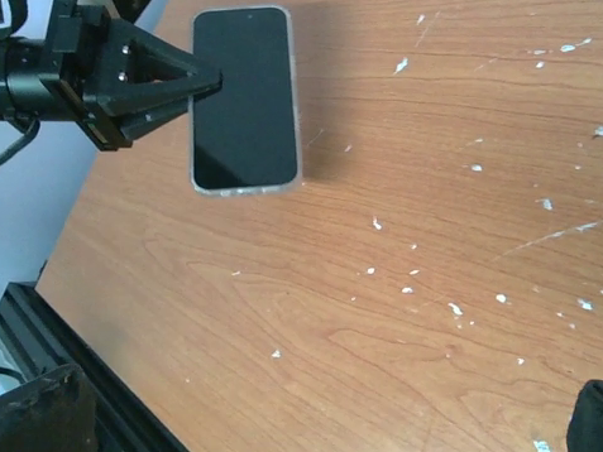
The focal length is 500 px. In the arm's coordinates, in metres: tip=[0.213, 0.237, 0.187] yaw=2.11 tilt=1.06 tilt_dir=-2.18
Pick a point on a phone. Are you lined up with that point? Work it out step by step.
Phone: at (244, 129)
Spot straight below the gripper: (565, 426)
Error right in the picture ≈ -0.154 m
Error up in the picture ≈ 0.190 m
Picture right, in the arm's axes = (cos(yaw), sin(yaw)) = (cos(2.11), sin(2.11)) = (-0.513, 0.858)
Picture up, in the arm's axes = (-sin(yaw), cos(yaw)) = (-0.858, -0.513)
Move = error right · picture right + error up · picture up = -0.154 · (-0.513, 0.858) + 0.190 · (-0.858, -0.513) = (-0.084, -0.230) m
Target = tip + move = (0.213, 0.237) + (-0.084, -0.230) = (0.129, 0.007) m
Length of the move = √((-0.084)² + (-0.230)²) = 0.245 m
Lined up (within 0.02 m)? 0.245 ≥ 0.02, so no
